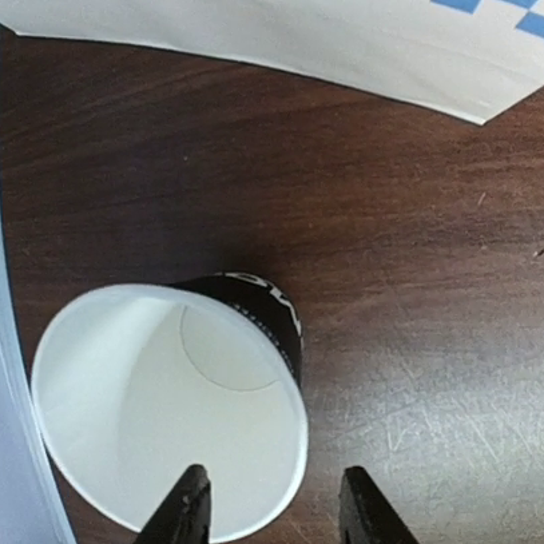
teleop check: sideways distance from claw to the lidless black cup near (195, 404)? Reply in plain English.
About 37 mm left.
I need the distance from the fingertips to the checkered paper bag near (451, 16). Reply in plain English.
Roughly 127 mm.
If the end effector travels 55 mm straight along where it's pointed, does it stop short of the lidless black cup near (195, 404)? Reply YES or NO.
YES
